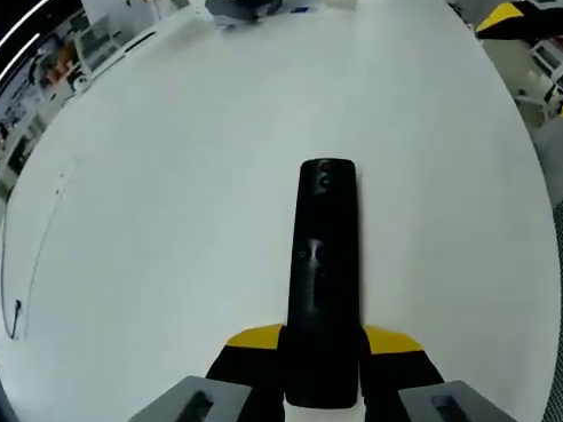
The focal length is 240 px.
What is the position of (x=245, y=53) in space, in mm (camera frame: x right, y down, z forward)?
(-63, -226, 295)

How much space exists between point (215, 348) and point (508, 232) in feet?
0.725

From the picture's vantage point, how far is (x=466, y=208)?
0.449 feet

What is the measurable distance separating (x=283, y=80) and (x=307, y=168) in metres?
0.148

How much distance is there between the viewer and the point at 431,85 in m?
0.204

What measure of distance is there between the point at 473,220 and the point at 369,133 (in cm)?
10.9

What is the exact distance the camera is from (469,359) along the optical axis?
0.302ft

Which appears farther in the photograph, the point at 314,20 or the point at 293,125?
the point at 314,20

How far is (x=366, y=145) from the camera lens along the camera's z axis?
0.582ft

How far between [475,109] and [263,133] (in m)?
0.224

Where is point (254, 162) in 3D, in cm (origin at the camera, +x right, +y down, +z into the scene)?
(-2.2, -3.8, 18.9)

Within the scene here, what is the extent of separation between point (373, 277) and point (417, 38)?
1.238ft

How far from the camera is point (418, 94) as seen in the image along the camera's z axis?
0.199 metres

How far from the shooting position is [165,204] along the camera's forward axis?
18.9 centimetres

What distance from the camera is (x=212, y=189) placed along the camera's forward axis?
0.185m

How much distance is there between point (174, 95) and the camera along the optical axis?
0.274 metres

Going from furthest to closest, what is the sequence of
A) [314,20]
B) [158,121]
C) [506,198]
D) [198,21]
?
[198,21] > [314,20] > [158,121] > [506,198]

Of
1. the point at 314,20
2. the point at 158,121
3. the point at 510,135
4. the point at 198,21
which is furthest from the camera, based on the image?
the point at 198,21

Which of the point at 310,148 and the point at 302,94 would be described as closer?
the point at 310,148

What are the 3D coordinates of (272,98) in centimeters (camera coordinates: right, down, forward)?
(-1.2, -11.2, 22.5)

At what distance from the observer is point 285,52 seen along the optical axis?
276 millimetres

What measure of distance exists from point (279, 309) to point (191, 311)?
6.1 centimetres

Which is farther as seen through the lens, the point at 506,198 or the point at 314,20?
the point at 314,20
